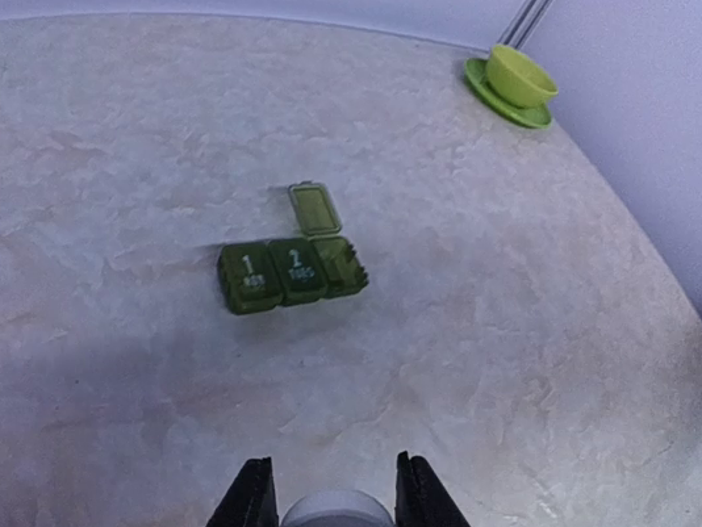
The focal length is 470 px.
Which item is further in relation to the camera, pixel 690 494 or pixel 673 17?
pixel 673 17

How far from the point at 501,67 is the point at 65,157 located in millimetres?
525

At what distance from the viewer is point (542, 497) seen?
0.268 meters

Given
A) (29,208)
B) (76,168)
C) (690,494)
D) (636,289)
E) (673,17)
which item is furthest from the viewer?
(673,17)

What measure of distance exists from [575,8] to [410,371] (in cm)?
71.0

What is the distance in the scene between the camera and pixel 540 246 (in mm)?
430

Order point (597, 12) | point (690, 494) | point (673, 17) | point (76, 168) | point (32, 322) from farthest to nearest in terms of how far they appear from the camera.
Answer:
1. point (597, 12)
2. point (673, 17)
3. point (690, 494)
4. point (76, 168)
5. point (32, 322)

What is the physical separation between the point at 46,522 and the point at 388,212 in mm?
314

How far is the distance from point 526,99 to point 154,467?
0.597 meters

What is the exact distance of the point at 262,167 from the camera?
344 millimetres

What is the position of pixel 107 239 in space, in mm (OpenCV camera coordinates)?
(-149, -14, 257)

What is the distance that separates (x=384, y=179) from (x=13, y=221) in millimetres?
289

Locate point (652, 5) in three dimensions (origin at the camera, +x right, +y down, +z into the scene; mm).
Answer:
(475, -392, 537)

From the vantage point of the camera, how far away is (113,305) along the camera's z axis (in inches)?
9.29

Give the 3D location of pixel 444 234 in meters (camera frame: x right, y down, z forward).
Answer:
(0.078, -0.024, 0.380)

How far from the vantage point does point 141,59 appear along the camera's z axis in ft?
1.202

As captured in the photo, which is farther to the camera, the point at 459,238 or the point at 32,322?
the point at 459,238

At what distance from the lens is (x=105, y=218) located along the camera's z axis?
0.264 meters

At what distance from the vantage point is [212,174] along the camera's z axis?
0.321m

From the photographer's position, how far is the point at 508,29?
736 millimetres

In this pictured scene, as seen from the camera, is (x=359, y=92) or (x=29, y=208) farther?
(x=359, y=92)

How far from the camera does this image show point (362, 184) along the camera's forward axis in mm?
377

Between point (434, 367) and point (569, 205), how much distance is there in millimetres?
323
